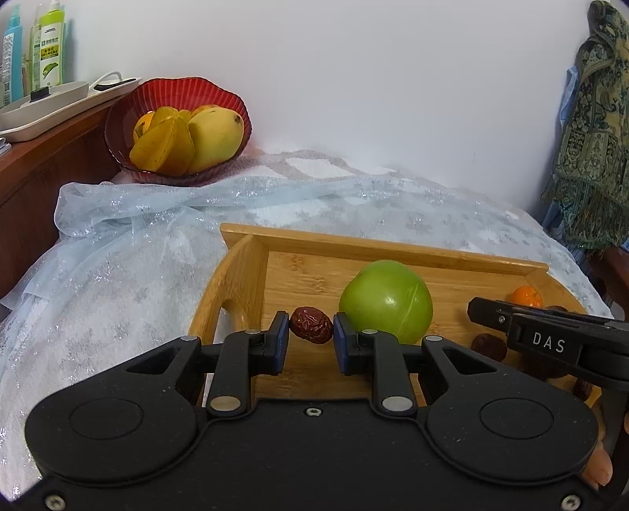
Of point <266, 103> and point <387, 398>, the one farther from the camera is point <266, 103>.
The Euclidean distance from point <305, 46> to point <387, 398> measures fifty-three centimetres.
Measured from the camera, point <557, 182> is fifty centimetres away.
